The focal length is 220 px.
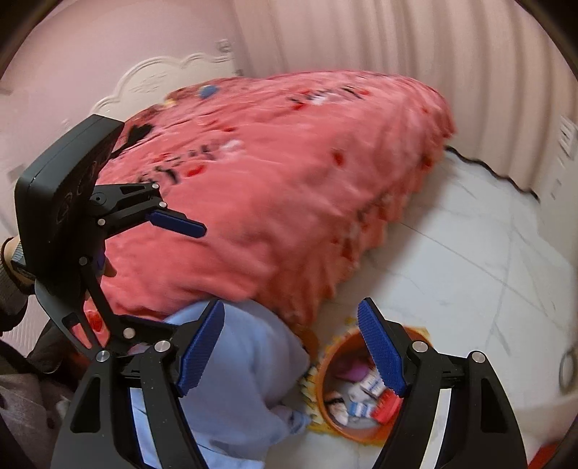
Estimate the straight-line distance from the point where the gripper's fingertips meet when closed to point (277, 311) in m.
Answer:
0.387

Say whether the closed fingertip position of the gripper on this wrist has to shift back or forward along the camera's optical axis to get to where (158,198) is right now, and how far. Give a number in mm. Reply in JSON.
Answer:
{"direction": "forward", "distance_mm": 55}

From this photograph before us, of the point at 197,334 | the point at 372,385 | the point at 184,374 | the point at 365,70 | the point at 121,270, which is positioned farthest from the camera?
the point at 365,70

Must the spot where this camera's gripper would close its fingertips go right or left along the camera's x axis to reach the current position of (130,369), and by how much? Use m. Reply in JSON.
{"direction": "left", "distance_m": 0.064}

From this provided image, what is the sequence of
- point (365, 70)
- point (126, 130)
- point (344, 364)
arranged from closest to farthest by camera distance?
point (344, 364) < point (365, 70) < point (126, 130)

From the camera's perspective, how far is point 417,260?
80.3 cm

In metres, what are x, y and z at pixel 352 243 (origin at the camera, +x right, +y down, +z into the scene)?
(0.171, -0.002, 0.582)

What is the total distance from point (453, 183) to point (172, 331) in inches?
58.02

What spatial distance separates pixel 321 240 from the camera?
46.6 centimetres

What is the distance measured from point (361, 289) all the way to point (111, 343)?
792 millimetres

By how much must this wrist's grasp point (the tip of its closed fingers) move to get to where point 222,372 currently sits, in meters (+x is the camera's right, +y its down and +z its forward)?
(-0.081, 0.119, 0.101)

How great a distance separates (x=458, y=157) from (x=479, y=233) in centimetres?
78.5

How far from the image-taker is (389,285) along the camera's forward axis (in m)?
0.767

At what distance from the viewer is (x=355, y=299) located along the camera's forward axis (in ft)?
2.508

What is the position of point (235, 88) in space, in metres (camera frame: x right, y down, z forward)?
(-0.423, -1.257, 1.437)

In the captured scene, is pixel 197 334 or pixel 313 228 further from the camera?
pixel 313 228

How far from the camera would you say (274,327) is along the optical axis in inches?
14.76

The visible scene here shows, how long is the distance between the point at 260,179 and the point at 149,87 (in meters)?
2.202

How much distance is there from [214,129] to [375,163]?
0.481m

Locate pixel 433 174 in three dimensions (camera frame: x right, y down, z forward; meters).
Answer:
(0.900, -0.437, 1.123)

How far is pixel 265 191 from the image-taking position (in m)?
0.337

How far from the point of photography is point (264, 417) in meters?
0.264

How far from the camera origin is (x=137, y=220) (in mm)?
161

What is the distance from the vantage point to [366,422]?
1.367ft

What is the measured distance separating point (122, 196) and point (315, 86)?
901mm

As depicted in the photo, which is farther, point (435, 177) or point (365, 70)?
point (365, 70)
